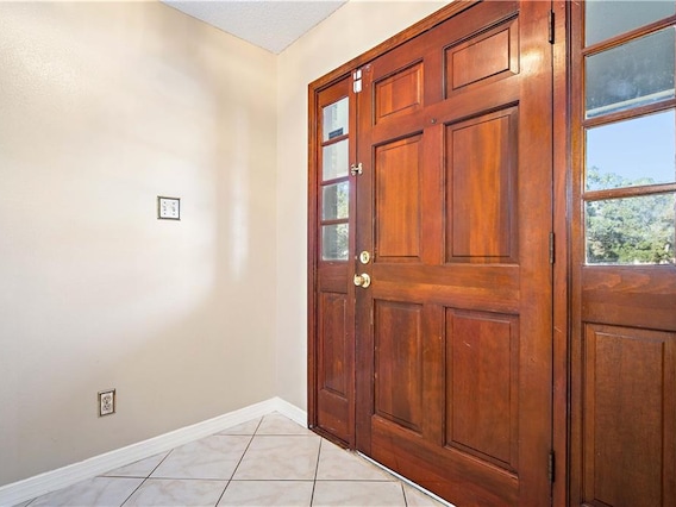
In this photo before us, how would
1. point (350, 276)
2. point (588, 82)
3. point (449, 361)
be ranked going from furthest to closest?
point (350, 276) > point (449, 361) > point (588, 82)

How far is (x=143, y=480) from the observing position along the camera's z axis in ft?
5.59

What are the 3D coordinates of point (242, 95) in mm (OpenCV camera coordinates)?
(-629, -1036, 2341)

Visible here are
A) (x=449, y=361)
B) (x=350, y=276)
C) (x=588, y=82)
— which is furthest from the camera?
(x=350, y=276)

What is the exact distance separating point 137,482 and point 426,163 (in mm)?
2011

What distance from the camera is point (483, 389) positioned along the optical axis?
144 cm

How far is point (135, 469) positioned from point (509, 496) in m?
1.73

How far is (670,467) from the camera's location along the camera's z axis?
40.9 inches

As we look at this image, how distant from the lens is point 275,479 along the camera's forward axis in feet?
5.62

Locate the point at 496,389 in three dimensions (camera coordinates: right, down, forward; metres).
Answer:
(0.62, 0.53, 1.40)

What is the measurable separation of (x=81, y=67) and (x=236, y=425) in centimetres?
215

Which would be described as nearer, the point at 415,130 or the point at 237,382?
the point at 415,130

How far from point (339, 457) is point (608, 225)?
1.63m

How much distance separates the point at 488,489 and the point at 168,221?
2.00m

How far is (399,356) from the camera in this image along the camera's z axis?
68.4 inches

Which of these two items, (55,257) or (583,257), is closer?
(583,257)

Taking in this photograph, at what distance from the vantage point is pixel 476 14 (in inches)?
57.2

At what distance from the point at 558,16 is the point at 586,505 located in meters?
1.66

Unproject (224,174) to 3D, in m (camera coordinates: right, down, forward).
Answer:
(-0.72, -0.50, 2.26)

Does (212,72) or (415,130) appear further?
(212,72)

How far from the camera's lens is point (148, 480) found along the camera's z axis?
1.70 metres

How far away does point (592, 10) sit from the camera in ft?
3.91

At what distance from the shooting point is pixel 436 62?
1585mm
